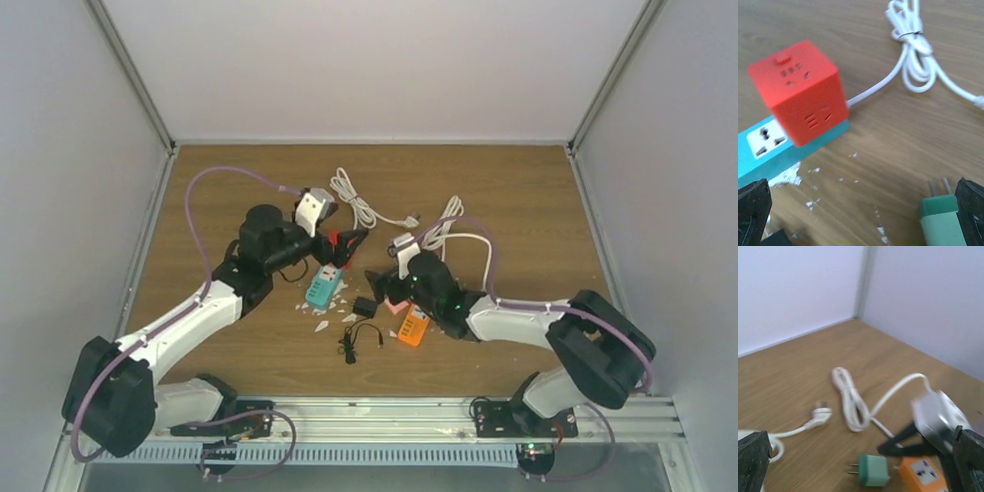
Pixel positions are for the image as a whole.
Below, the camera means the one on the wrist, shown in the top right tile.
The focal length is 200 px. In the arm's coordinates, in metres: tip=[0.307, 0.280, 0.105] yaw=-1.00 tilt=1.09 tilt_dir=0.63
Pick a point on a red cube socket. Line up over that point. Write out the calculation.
Red cube socket: at (799, 92)
Spot straight below the gripper: (875, 226)
Gap right in the picture ~ -0.046 m
Gap up in the picture ~ 0.073 m
Picture right, in the arm's axes = (cos(yaw), sin(yaw)) = (cos(-1.00), sin(-1.00)) = (0.540, -0.841)
Picture up, in the arm's axes = (-sin(yaw), cos(yaw)) = (0.841, 0.540)
Move = gap right * picture right + gap up * picture up = -0.046 * (0.540, -0.841) + 0.073 * (0.841, 0.540) = (0.037, 0.078) m
New position = tip + move = (0.307, 0.280) + (0.037, 0.078) = (0.344, 0.358) m
Distance to move = sqrt(0.037**2 + 0.078**2) = 0.086 m
Lined up already (within 0.02 m)? 0.086 >= 0.02, so no
